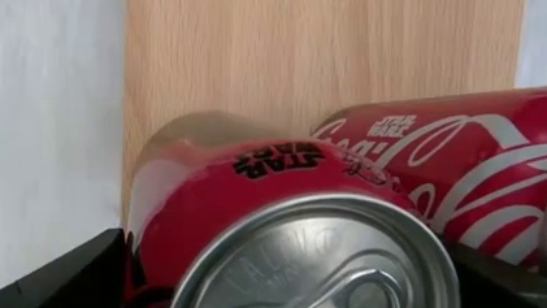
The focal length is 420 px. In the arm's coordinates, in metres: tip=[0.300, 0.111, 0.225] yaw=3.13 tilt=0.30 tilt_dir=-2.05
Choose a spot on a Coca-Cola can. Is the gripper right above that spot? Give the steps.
Coca-Cola can: at (311, 303)
Going straight down, the gripper lands at: (264, 258)
Error right in the picture ≈ 0.000 m
Error up in the picture ≈ 0.001 m
Picture right, in the arm's axes = (cos(yaw), sin(yaw)) = (cos(3.13), sin(3.13)) = (-1.000, 0.012)
Picture up, in the arm's axes = (-sin(yaw), cos(yaw)) = (-0.012, -1.000)
Move = error right × picture right + error up × picture up = 0.000 × (-1.000, 0.012) + 0.001 × (-0.012, -1.000) = (0.000, -0.001) m
New position = tip + move = (0.300, 0.111) + (0.000, -0.001) = (0.300, 0.110) m
Length of the move = √(0.000² + (-0.001)²) = 0.001 m
Lined up (within 0.02 m)? 0.001 < 0.02, so yes
